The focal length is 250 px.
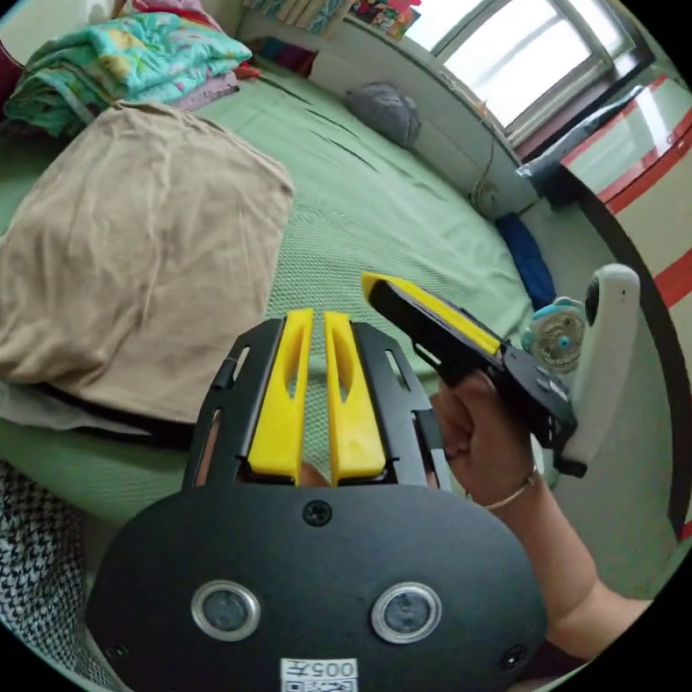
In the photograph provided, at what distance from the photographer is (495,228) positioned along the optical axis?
1.34 metres

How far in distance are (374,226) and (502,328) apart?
480mm

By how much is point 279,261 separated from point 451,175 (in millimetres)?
1469

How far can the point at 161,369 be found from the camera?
0.530 ft

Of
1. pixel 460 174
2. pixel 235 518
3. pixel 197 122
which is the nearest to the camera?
pixel 235 518

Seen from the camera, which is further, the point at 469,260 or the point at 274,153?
the point at 469,260

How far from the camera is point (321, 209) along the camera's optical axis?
402mm

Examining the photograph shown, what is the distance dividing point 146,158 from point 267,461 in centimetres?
28.4

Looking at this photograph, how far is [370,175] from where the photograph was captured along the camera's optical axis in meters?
0.60

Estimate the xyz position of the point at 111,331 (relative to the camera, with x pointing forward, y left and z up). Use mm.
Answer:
(134, 177, 7)

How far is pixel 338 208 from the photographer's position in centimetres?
43.1

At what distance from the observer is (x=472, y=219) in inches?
42.14

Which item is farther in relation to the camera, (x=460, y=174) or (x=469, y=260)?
(x=460, y=174)

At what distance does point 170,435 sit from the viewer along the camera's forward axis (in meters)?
0.17

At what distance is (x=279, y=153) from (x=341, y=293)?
36.8 centimetres

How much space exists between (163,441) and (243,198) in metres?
0.26

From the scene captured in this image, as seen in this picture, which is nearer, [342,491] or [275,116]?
[342,491]

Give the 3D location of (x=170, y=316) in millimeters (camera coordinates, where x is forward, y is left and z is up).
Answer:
(169, 143, 23)

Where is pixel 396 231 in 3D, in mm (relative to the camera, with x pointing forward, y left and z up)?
(526, -122, 260)

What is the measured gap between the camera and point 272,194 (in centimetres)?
24.3

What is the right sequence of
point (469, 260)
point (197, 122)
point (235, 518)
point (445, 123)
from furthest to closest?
point (445, 123)
point (469, 260)
point (197, 122)
point (235, 518)

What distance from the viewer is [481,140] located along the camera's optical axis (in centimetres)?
100.0

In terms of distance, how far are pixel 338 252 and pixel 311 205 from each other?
0.363 ft
